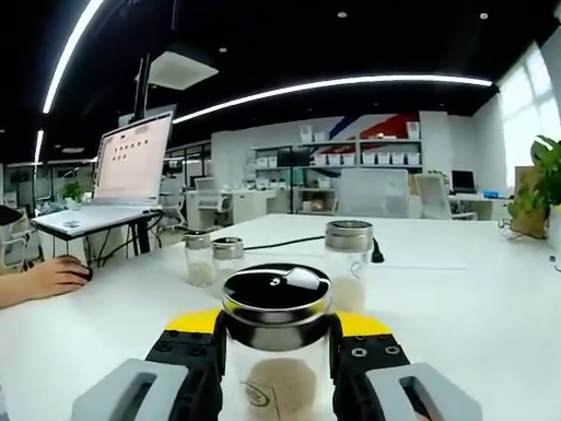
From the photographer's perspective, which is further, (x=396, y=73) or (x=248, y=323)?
(x=396, y=73)

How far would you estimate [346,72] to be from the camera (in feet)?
11.156

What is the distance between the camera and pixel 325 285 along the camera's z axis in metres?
0.107

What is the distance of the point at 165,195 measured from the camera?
2.566 m

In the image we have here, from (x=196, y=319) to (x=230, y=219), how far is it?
3851mm

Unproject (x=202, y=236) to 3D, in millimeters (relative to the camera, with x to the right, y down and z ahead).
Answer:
(-128, 43, 364)

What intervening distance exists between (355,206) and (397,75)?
109.31 inches

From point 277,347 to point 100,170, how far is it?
0.785 m

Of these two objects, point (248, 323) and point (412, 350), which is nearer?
point (248, 323)

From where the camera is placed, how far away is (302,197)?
548.6 cm

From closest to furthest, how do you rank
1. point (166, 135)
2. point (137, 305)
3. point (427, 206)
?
point (137, 305), point (166, 135), point (427, 206)

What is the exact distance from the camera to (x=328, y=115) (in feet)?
16.893

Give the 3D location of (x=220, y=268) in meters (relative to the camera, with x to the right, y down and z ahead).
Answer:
(-0.086, 0.083, 0.315)

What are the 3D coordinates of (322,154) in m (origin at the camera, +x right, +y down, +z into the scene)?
(0.967, -1.298, 5.220)

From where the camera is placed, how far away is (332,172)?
5.208 meters

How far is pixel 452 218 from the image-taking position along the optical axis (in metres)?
1.486

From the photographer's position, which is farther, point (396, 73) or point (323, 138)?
point (323, 138)

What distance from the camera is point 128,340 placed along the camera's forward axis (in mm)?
196

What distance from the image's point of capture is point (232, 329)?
0.095m

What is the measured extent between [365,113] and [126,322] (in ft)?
18.115

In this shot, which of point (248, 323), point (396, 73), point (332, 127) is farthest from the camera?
point (332, 127)

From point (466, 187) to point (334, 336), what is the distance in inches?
133.82

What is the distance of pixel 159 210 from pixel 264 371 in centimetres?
46.9
